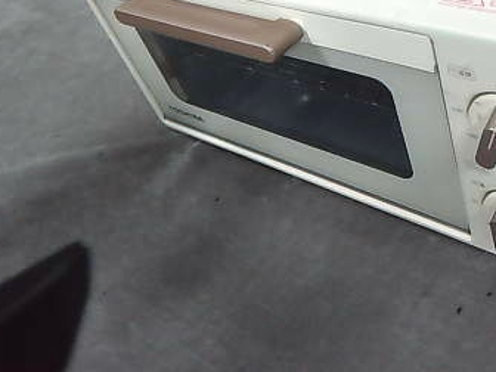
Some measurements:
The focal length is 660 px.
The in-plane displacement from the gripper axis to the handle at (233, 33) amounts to 0.036 m left and 0.027 m down.
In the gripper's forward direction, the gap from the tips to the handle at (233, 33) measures 0.258 m.
